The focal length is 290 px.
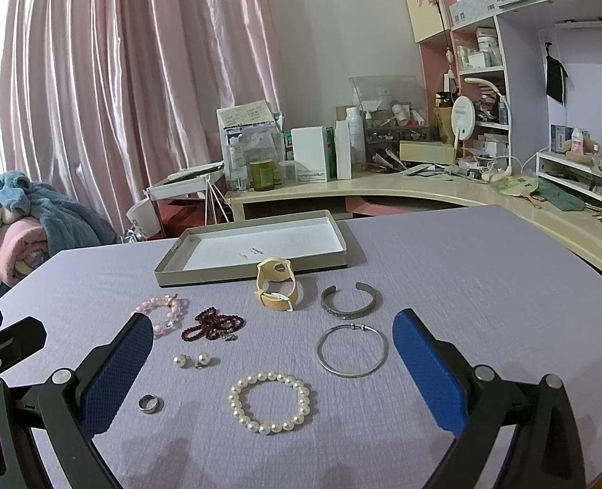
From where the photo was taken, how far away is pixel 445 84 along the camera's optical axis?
3.605 feet

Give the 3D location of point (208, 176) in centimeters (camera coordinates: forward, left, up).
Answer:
(81.6, 27.4, 20.2)

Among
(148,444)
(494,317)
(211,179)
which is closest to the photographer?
(148,444)

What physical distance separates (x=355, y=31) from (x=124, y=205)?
1352 mm

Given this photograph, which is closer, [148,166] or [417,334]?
[417,334]

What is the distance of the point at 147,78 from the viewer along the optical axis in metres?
0.993

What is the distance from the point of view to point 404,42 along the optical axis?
3.443ft

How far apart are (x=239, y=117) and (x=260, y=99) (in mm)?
235

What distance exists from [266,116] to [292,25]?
48.9 cm

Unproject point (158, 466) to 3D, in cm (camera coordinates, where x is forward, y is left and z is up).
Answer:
(15.9, 10.7, -18.0)

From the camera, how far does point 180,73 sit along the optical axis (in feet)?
3.184

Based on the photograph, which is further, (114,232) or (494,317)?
(114,232)

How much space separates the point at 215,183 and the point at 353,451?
815mm

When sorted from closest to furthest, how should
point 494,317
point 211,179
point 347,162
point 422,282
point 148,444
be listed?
1. point 148,444
2. point 494,317
3. point 422,282
4. point 211,179
5. point 347,162

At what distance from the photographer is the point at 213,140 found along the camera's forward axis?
115.0cm

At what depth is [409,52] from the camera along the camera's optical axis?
1.070 metres

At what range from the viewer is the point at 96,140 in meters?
1.033

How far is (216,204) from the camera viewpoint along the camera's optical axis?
866 millimetres

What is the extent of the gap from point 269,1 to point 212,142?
718 millimetres

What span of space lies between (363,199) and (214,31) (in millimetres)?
958

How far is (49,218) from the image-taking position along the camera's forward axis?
0.817 metres

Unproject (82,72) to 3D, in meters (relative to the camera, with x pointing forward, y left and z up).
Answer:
(0.888, 1.014, 0.813)

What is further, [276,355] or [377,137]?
[377,137]
